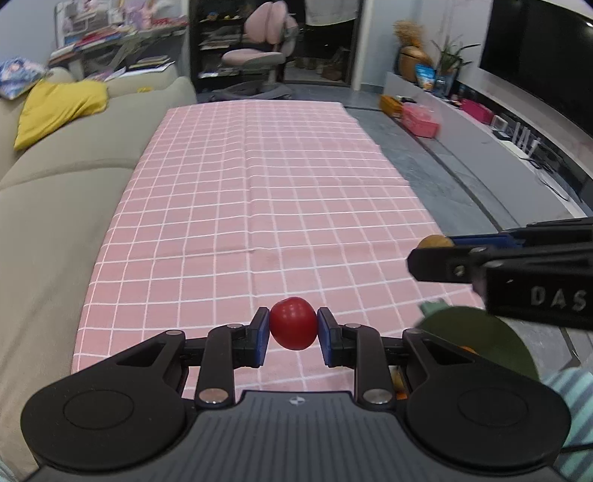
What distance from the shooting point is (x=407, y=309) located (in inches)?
13.77

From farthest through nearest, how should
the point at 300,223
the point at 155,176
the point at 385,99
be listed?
the point at 385,99, the point at 155,176, the point at 300,223

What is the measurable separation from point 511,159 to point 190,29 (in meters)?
2.671

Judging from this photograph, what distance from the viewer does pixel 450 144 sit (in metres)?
1.714

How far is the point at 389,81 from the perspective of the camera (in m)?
2.357

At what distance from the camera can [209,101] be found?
207.0 centimetres

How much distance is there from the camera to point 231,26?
1971mm

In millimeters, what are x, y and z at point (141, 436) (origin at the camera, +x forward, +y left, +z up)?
(40, 32, -40)

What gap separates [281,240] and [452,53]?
2.357 m

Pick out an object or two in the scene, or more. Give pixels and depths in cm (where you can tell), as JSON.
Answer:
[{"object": "yellow cushion", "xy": [59, 107]}, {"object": "low TV bench", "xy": [473, 138], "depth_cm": 147.6}, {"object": "pink checked tablecloth", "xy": [265, 178], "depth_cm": 53.8}, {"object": "pink office chair", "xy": [259, 26], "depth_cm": 171.3}, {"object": "brown fruit", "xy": [435, 241]}, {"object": "round red fruit", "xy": [294, 323], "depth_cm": 13.4}]

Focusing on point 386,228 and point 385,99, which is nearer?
point 386,228

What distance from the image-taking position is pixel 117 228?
1.370ft

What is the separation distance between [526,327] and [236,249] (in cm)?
107.3

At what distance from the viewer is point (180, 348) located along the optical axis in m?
0.084

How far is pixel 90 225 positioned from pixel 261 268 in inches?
14.04

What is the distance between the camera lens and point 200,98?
2.107 m

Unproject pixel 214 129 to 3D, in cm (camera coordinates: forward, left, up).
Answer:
(70.6, 22.4, 31.0)

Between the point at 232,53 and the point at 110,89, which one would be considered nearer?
the point at 110,89
